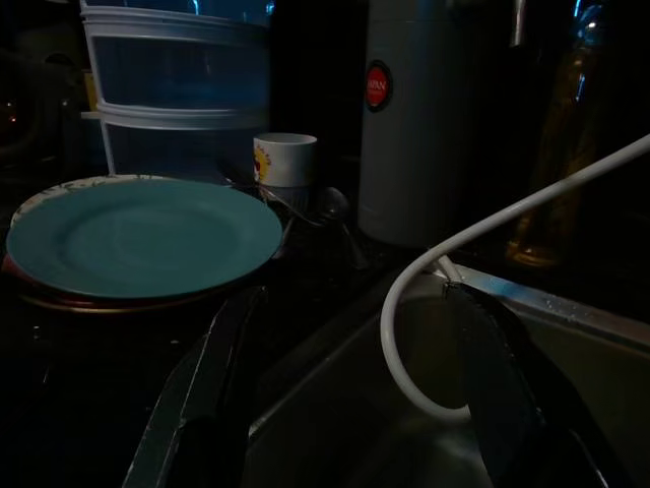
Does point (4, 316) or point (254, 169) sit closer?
point (4, 316)

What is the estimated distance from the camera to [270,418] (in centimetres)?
25.3

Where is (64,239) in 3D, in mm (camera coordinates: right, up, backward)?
(-214, -2, -333)

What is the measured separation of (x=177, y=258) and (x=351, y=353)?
16.5 centimetres

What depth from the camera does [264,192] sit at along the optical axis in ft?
1.752

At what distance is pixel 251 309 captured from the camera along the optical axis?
9.2 cm

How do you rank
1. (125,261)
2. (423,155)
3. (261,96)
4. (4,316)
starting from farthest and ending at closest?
(261,96) → (423,155) → (125,261) → (4,316)

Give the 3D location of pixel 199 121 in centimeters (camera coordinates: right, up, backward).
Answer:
(-15.3, 13.9, -49.4)

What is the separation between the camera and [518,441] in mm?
71

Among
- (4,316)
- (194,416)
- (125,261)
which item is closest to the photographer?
(194,416)

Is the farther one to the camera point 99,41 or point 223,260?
point 99,41

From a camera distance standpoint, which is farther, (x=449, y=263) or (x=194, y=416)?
(x=449, y=263)

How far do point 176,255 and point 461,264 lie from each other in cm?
28.4

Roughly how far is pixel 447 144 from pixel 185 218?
0.263m

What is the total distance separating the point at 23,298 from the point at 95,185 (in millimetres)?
145

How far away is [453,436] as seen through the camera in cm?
44.3

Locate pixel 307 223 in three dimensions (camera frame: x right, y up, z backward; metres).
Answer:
(-0.022, 0.016, -0.481)

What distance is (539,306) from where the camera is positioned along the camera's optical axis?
38.5 centimetres

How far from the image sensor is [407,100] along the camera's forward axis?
0.377 m

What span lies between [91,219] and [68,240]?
43mm

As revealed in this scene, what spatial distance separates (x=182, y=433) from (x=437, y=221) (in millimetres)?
388

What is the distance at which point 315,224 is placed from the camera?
1.559 ft

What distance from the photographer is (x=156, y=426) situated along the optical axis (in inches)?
2.53
